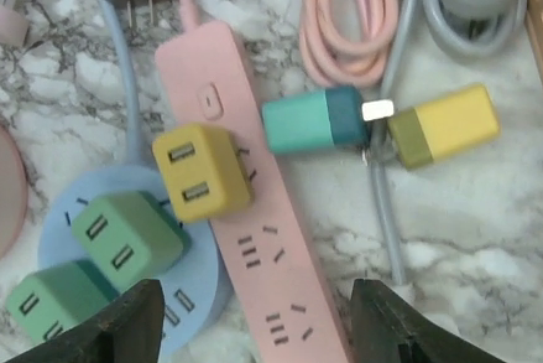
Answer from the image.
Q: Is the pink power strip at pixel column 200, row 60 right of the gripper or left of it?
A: left
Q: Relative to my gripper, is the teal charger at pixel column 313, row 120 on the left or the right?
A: right
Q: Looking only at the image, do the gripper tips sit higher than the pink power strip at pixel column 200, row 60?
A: no
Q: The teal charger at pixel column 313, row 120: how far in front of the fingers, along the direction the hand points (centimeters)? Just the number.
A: 11.4
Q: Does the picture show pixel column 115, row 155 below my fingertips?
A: no
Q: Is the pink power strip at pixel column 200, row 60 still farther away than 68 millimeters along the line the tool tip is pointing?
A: yes
